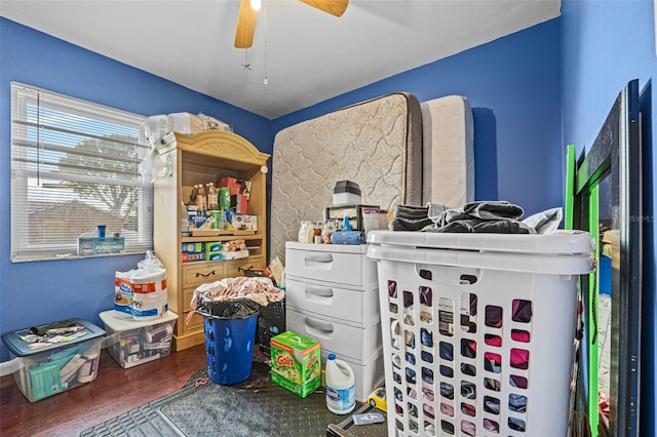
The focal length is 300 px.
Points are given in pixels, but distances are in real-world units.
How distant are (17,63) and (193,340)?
2.31 metres

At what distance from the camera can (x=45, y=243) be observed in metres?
2.10

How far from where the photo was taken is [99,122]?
2361mm

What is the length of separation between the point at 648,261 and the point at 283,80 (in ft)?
9.46

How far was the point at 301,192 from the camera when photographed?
277cm

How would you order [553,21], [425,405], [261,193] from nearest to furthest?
1. [425,405]
2. [553,21]
3. [261,193]

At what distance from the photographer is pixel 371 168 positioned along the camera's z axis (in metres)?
2.25

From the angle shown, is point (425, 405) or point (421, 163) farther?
point (421, 163)

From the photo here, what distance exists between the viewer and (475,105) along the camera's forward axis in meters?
2.29

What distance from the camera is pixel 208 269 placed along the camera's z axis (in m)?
2.59

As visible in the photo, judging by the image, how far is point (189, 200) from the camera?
2811 mm

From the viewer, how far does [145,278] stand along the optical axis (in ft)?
6.93

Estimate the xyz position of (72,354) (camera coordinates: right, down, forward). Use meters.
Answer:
(-1.52, 0.81, 1.76)

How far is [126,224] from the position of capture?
2516 mm

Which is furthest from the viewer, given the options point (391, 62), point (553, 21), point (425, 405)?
point (391, 62)

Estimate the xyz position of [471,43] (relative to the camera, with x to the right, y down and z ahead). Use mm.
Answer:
(1092, -1334, 2258)

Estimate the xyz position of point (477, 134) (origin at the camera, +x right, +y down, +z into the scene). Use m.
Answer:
(1.15, -0.64, 2.28)

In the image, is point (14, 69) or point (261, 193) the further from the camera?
point (261, 193)

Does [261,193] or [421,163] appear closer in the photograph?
[421,163]

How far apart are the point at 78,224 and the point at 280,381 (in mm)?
1935

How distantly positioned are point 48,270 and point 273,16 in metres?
2.36

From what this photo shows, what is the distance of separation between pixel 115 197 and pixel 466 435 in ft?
9.27

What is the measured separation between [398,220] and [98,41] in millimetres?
2703
